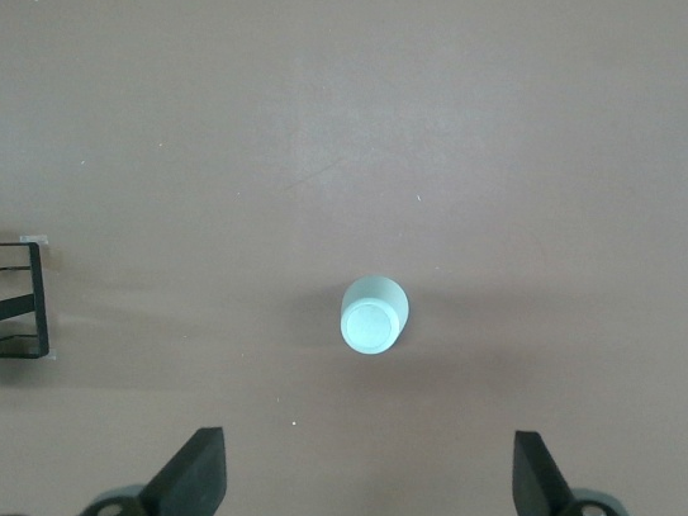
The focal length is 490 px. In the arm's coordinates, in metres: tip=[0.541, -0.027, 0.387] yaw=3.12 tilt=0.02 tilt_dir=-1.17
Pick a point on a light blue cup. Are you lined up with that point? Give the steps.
Light blue cup: pixel (374, 301)
Spot straight below the gripper: (397, 285)
Gap right in the image ≈ -0.021 m
Gap up in the image ≈ -0.005 m
Image right, in the arm's axes = (cos(yaw), sin(yaw)) = (cos(3.12), sin(3.12)) = (-1.000, 0.022)
Image up, in the arm's axes = (-sin(yaw), cos(yaw)) = (-0.022, -1.000)
Move = gap right · image right + gap up · image up = -0.021 · (-1.000, 0.022) + (-0.005) · (-0.022, -1.000) = (0.021, 0.005) m
Goal = tip + move = (0.541, -0.027) + (0.021, 0.005) = (0.562, -0.022) m
Distance to move = √(0.021² + 0.005²) = 0.022 m
Lined up (within 0.02 m)? 0.022 ≥ 0.02, so no
